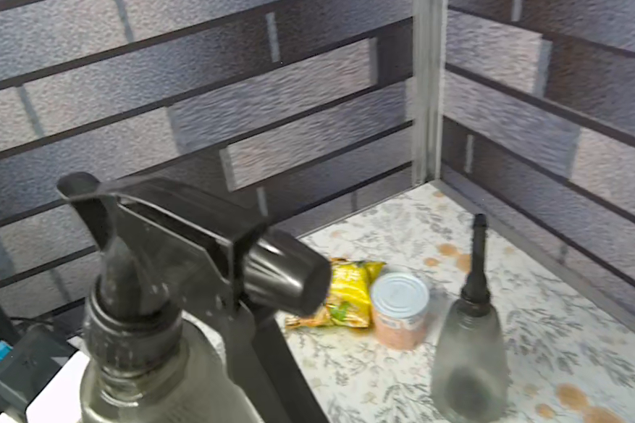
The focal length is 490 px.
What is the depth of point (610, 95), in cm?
59.7
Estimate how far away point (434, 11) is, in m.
0.81
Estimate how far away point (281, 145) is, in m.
0.82
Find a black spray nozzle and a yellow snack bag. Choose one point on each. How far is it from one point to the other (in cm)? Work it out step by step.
Black spray nozzle: at (476, 285), depth: about 48.0 cm
Yellow snack bag: at (345, 308), depth: about 66.0 cm
Difference across the image: about 11.6 cm
Depth difference = 66.0 - 48.0 = 18.0 cm
Straight-line distance = sqrt(difference across the image^2 + depth difference^2) = sqrt(11.6^2 + 18.0^2) = 21.4 cm
